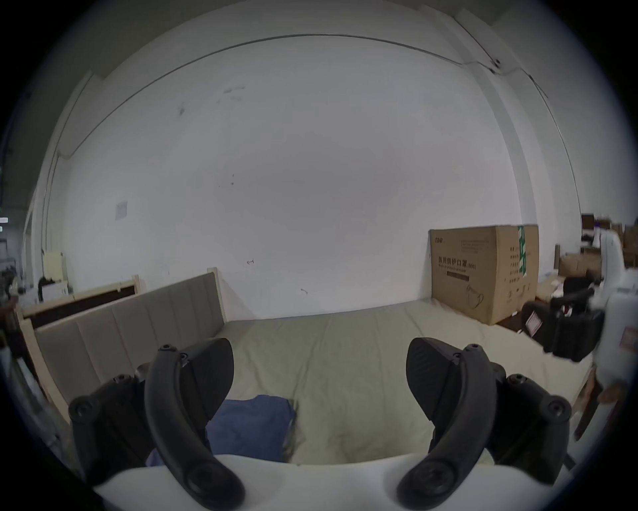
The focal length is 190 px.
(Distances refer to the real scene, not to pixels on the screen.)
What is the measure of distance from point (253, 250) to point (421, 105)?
1785 millimetres

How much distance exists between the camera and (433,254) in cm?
119.9

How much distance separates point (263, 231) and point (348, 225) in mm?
545

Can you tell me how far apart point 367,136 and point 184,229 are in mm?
1472

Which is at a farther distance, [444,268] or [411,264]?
[411,264]

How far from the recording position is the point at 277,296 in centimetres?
120.4

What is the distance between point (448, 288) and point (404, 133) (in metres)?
1.15

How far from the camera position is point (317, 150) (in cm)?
113.9

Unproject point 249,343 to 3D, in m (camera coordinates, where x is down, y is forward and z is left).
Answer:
(0.442, 0.854, 0.356)

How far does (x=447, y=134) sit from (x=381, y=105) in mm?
613

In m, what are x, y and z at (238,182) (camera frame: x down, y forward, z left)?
(-0.502, 1.143, 0.547)

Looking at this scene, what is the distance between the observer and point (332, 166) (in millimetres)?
1150

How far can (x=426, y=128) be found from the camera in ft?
3.69

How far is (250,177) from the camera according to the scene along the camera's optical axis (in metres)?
1.14

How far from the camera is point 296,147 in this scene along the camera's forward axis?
113.5 centimetres

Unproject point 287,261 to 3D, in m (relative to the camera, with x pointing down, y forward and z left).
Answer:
(0.035, 1.190, 0.204)

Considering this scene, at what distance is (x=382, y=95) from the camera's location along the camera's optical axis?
1.10 m

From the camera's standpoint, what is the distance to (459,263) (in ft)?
3.02

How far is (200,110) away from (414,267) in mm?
2147
